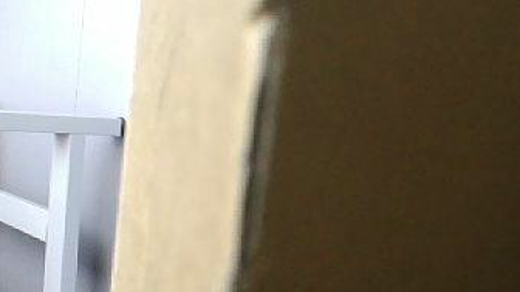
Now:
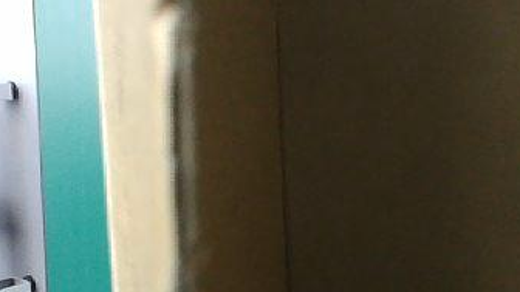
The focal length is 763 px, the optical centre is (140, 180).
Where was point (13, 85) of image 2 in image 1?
[122, 121]
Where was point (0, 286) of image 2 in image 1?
out of view
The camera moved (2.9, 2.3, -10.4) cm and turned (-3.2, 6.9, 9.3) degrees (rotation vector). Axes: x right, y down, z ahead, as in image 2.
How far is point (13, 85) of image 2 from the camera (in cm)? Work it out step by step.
Match in image 1: (122, 121)
Lens distortion: small
Corrected for the turn = (122, 121) rotated by (3.2, -6.9, -9.3) degrees = (16, 88)
Disparity in x = 16 - 13 = 3 px, too small to triangulate
Depth by eye: about 204.1 cm
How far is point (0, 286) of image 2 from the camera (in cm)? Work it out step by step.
Match in image 1: out of view, so can't triangulate
Depth by eye: about 213.0 cm
